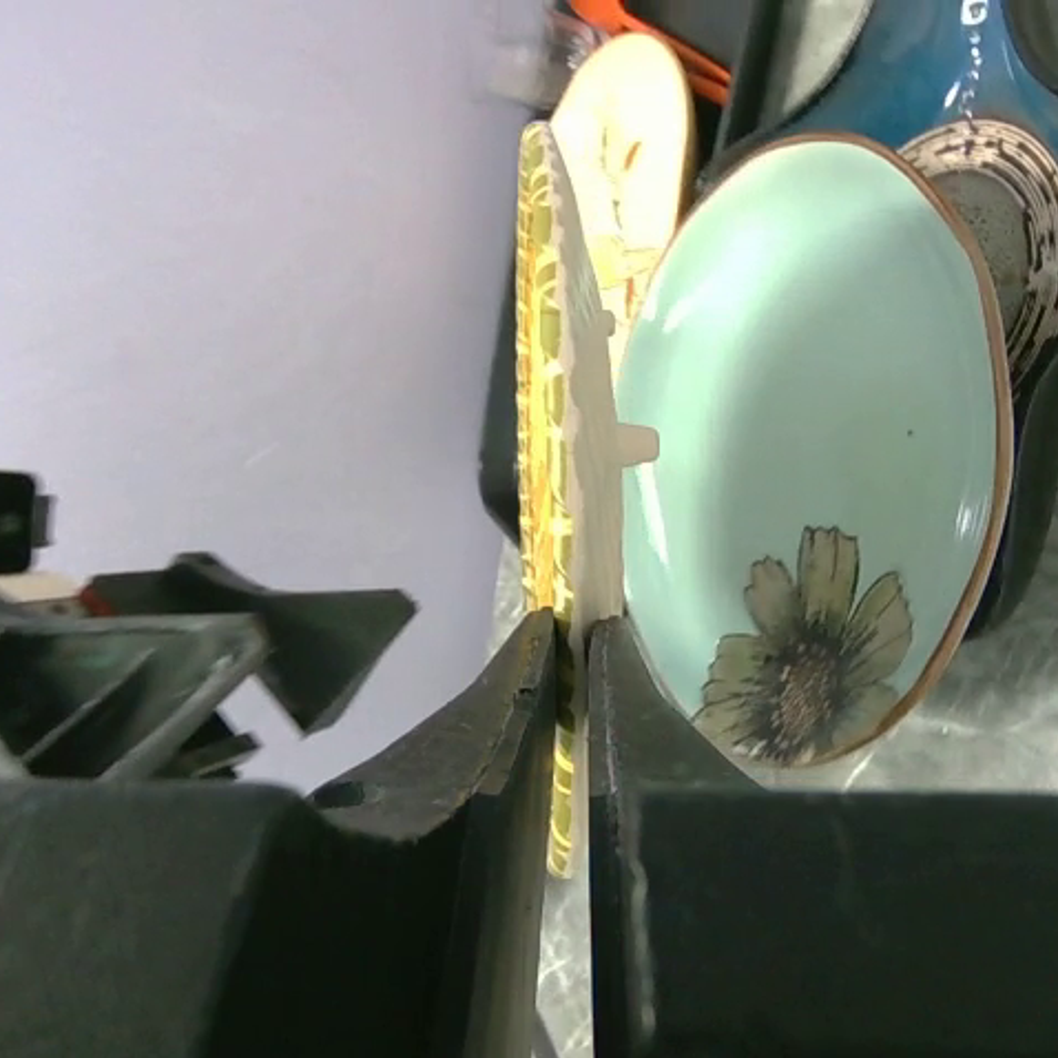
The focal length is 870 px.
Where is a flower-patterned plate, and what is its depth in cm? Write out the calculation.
Position in the image: (817, 359)
Endpoints: (804, 138), (828, 757)
Span in the image = √((828 − 804)² + (757 − 138)²) = 619 px
Real span ≈ 18.4 cm
Distance from the camera = focal length × real span / span in the image = 870 × 18.4 / 619 = 25.9 cm
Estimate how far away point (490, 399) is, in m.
0.625
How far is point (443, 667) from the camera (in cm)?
71.9
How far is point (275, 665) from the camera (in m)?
0.364
